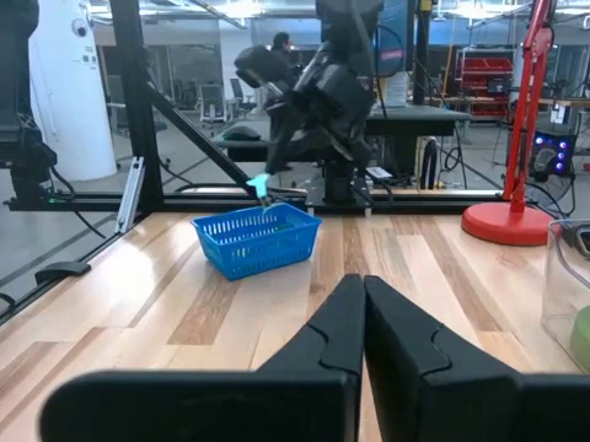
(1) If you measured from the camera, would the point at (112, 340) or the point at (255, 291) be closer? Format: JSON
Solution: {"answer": "point at (112, 340)"}
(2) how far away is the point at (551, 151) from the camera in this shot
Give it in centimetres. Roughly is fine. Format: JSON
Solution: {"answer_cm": 334}
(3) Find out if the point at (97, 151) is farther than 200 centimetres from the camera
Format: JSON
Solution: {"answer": true}
